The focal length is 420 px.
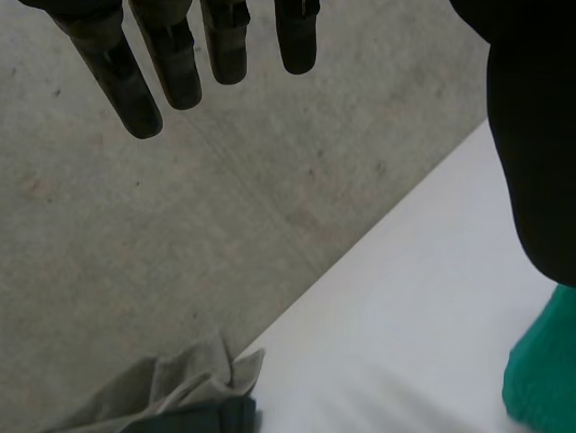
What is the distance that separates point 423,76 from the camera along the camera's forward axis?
82.1cm

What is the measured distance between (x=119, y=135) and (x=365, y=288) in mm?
437

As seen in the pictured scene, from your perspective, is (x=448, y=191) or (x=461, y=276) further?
(x=448, y=191)

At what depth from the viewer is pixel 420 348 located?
0.39 metres

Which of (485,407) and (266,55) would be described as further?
(266,55)

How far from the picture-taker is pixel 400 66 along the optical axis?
2.648 ft

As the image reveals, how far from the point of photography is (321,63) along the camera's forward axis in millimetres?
761

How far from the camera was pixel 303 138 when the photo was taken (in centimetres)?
75.1

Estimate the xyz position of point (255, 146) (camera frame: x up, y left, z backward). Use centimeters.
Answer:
(11.8, 5.5, -72.6)

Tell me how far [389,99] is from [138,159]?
46.2 cm

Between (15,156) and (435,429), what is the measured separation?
25.39 inches

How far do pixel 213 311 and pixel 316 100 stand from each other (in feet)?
1.33

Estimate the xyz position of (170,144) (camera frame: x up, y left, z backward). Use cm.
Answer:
(11.5, 18.5, -68.8)

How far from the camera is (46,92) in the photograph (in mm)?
641

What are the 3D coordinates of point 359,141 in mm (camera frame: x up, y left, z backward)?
(137, -133, -781)

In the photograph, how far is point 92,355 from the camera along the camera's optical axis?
0.65 meters

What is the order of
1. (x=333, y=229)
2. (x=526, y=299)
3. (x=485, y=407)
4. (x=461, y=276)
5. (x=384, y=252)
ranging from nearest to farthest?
(x=485, y=407)
(x=526, y=299)
(x=461, y=276)
(x=384, y=252)
(x=333, y=229)

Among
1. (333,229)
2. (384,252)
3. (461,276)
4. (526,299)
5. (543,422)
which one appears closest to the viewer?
(543,422)

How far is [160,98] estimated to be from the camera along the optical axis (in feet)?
2.24

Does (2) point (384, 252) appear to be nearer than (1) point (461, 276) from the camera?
No

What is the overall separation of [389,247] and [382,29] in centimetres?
43.0

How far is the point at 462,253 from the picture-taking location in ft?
1.56

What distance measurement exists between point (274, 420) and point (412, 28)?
73.4 cm
